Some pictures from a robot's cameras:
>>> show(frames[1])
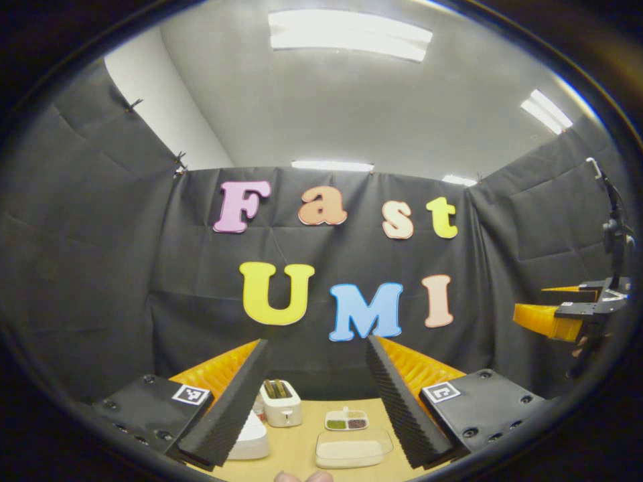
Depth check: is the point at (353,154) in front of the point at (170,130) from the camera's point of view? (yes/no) no
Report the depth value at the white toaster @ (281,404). about 0.5 meters
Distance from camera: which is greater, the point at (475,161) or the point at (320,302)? the point at (475,161)
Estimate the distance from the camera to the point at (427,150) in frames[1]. about 2.6 meters
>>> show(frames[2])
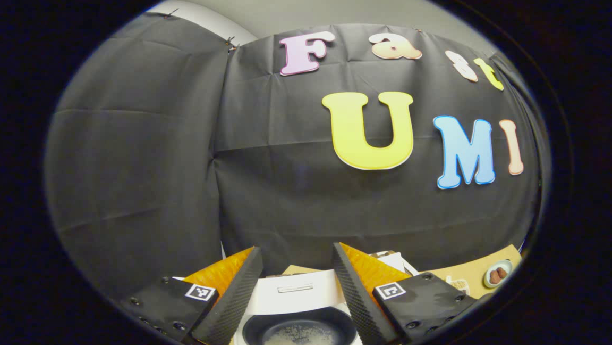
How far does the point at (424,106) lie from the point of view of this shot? about 0.5 meters
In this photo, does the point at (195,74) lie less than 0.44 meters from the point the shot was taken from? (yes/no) no
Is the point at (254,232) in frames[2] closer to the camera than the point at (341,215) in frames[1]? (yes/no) yes
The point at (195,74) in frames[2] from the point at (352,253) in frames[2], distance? about 1.0 meters
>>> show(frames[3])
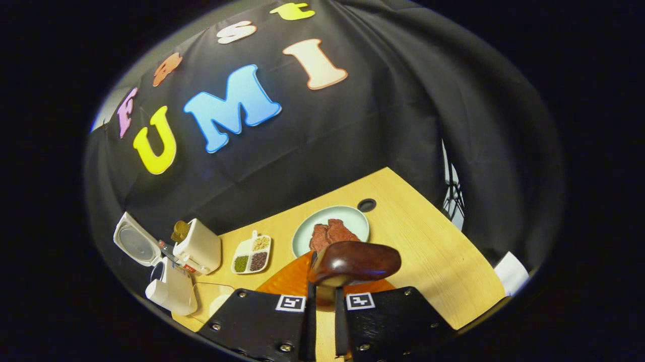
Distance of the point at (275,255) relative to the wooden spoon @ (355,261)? about 0.4 meters
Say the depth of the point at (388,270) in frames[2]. about 0.1 meters
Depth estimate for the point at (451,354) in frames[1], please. about 0.9 meters
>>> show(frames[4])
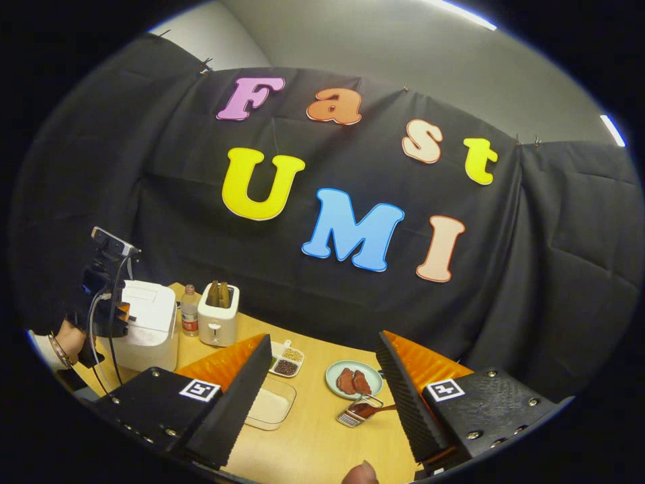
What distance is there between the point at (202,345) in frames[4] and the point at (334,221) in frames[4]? about 0.7 meters
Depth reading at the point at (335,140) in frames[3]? about 0.6 meters
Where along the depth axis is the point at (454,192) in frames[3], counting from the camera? about 0.6 meters
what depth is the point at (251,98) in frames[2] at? about 0.7 meters
